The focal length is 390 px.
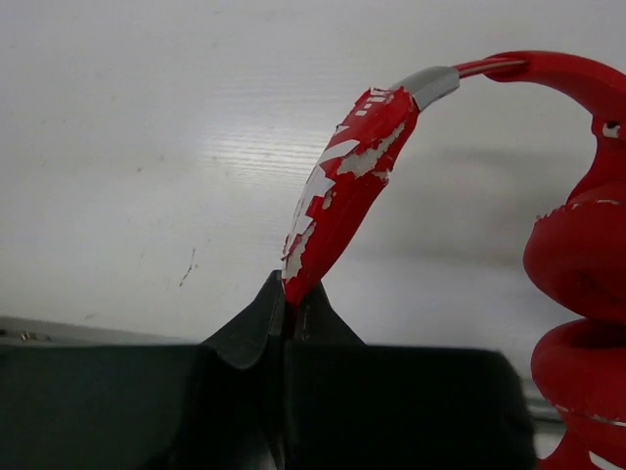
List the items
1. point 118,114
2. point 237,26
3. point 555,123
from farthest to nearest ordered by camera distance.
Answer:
point 118,114 → point 237,26 → point 555,123

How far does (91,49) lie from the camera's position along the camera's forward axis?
34.9cm

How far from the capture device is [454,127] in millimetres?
307

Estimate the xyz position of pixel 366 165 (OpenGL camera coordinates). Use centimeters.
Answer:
(1.5, 2.0, -10.6)

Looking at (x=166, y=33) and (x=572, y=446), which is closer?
(x=572, y=446)

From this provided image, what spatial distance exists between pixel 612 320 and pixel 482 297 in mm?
172

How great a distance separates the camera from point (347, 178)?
0.346 ft

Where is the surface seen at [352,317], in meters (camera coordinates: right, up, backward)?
(0.035, -0.070, -0.341)

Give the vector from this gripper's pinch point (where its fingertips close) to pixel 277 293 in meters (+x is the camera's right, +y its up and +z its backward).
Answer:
(-0.005, 0.000, 0.031)

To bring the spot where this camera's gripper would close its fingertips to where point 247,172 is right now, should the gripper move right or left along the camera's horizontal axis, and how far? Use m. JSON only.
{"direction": "left", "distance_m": 0.051}

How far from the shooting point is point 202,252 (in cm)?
35.7

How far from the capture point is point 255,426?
61 millimetres

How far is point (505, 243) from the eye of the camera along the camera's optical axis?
12.27 inches

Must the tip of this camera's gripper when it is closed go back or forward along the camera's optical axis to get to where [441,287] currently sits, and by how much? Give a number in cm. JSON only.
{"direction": "forward", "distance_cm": 17.5}

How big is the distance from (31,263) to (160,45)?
0.837 feet

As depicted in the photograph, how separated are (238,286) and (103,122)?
0.199 meters

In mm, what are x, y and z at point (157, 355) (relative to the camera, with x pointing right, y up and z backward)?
(-14, -10, -34)

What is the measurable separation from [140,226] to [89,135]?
3.87 inches

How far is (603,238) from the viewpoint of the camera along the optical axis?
13.9 cm

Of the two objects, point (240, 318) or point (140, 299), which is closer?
point (240, 318)

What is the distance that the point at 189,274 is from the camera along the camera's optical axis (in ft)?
1.188

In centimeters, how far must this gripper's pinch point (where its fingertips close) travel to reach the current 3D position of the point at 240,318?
5.3

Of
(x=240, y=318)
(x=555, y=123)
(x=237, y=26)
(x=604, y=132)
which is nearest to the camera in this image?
(x=240, y=318)

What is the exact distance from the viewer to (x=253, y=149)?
0.336 meters

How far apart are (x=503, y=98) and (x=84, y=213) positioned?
38.9 centimetres

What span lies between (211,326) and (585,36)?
389 mm

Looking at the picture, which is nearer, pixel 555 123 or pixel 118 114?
pixel 555 123
